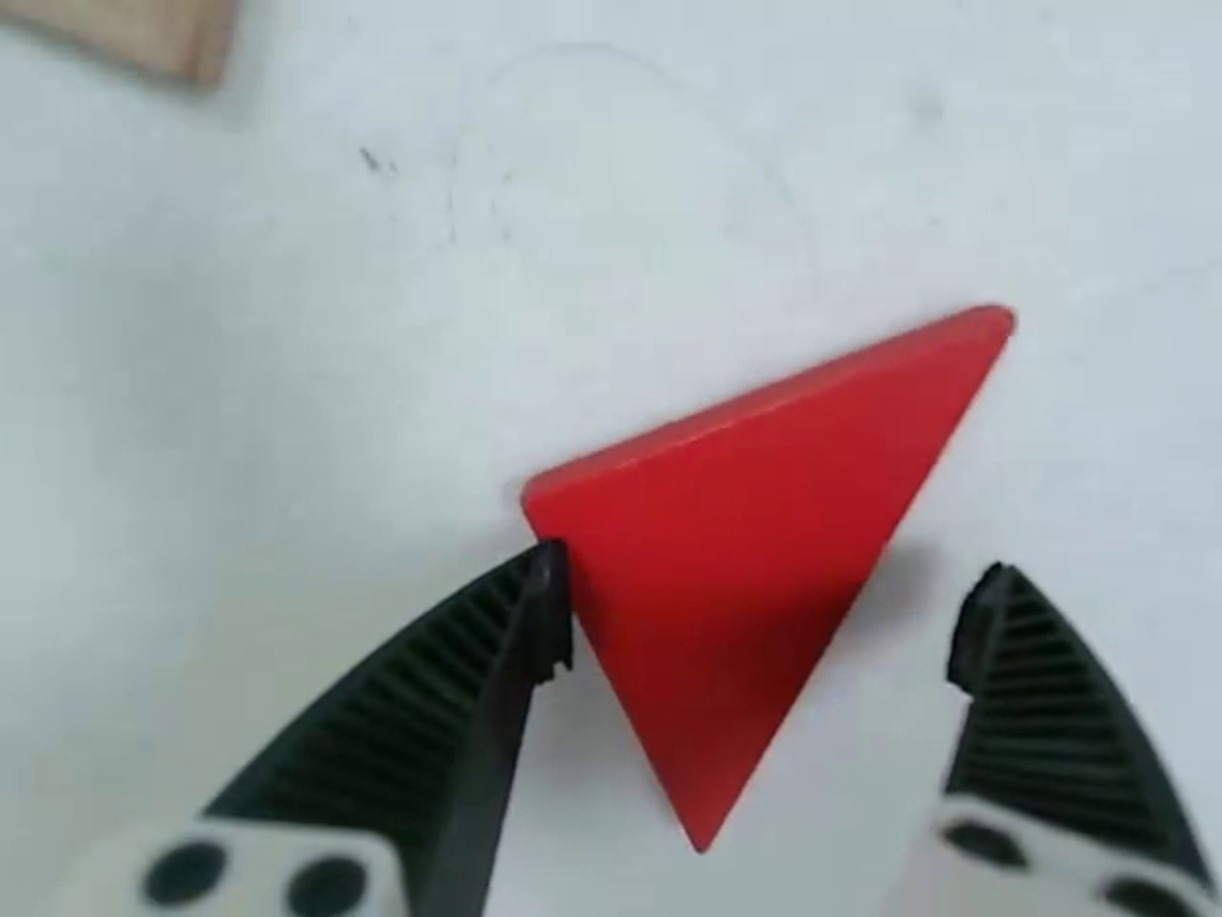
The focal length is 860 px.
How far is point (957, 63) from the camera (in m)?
0.114
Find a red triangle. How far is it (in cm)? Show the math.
Position in the image: (728, 533)
Edge pixels: (622, 443), (862, 585)
Size in pixels = sqrt((862 - 622)^2 + (585 - 443)^2) = 279 px
Actual size ≈ 4.5 cm
Distance = focal length * actual size / size in pixels = 860 * 4.5 / 279 = 13.9 cm
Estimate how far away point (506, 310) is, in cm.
12.7
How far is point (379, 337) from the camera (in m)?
0.130
